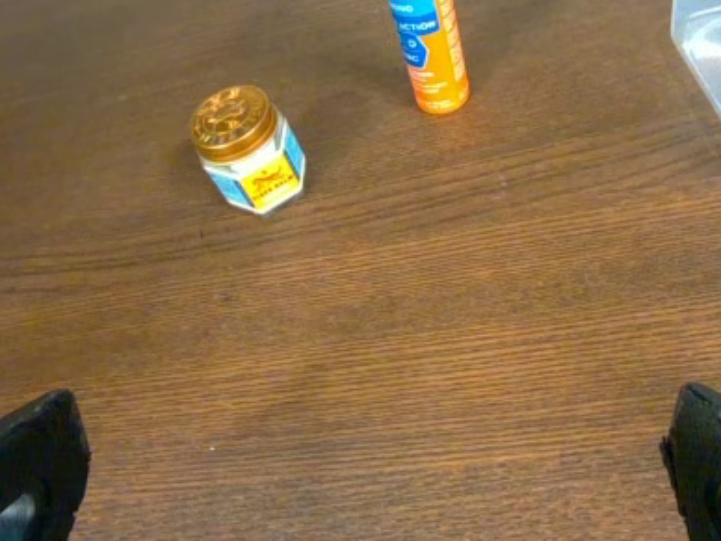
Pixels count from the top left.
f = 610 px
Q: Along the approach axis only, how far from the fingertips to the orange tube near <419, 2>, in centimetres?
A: It's 19.9 cm.
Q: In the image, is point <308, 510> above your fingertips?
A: No.
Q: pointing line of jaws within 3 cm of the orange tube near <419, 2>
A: no
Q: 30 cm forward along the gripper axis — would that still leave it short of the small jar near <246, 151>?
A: no
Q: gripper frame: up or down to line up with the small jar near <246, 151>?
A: Move the gripper down.
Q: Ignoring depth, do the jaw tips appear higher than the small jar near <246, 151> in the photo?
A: No.
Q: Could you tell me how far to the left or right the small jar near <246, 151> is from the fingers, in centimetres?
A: It comes to 5.9 cm left.
